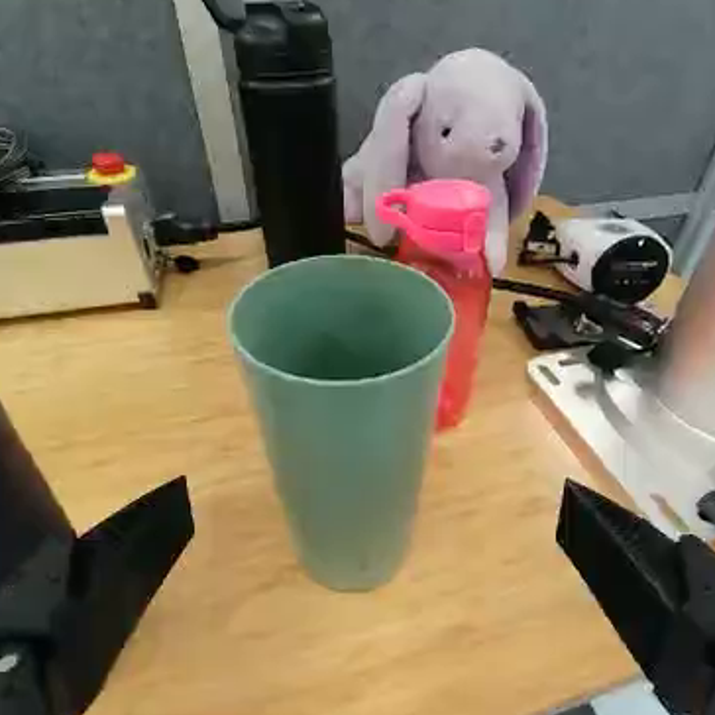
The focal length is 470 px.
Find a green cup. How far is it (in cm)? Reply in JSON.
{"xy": [346, 427], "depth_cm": 16.4}
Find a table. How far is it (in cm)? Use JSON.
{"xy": [380, 700], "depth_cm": 22.7}
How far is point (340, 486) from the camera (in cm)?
19.0
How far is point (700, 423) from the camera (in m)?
0.333
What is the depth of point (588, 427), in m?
0.357
